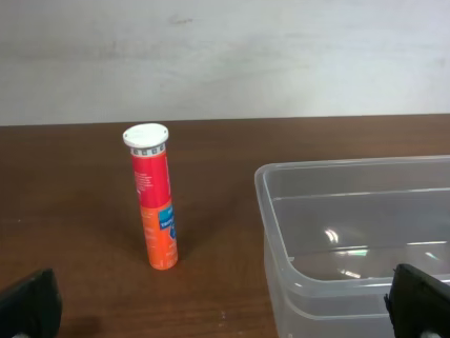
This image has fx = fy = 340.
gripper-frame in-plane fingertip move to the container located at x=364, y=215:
129 mm to the right / 114 mm down
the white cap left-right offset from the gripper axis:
64 mm to the left
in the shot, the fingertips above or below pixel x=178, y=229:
below
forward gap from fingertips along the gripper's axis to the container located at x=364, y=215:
199 mm
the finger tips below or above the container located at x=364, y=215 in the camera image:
below
